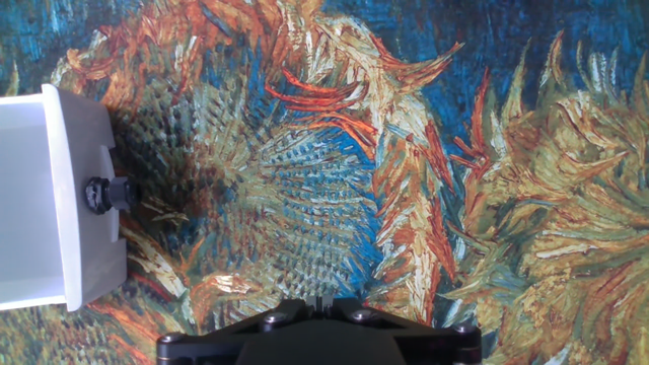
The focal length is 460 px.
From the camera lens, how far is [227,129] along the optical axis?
1.410 feet

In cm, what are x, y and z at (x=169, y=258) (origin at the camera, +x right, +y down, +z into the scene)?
(-14.7, 7.4, 42.8)

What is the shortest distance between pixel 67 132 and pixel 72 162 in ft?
0.076

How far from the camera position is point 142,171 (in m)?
0.430

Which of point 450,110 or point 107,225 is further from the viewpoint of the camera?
point 450,110

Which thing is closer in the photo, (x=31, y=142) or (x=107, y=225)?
(x=107, y=225)

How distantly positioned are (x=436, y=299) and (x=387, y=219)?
87mm

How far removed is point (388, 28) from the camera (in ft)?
1.406

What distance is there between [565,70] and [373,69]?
17.7 centimetres

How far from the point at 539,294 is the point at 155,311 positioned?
1.171ft

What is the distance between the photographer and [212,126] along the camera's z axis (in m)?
0.430

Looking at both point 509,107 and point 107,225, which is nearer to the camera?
point 107,225

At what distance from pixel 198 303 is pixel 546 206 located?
335 millimetres

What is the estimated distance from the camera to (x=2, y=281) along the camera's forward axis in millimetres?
421

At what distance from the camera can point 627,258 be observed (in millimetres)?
427

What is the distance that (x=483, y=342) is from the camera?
1.399 ft

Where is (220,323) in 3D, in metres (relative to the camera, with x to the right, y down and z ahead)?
(-0.100, 0.136, 0.427)

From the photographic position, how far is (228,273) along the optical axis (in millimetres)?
428

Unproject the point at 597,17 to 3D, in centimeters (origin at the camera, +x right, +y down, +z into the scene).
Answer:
(25.0, -14.9, 42.7)

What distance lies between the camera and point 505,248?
0.427m

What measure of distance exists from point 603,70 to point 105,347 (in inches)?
20.80
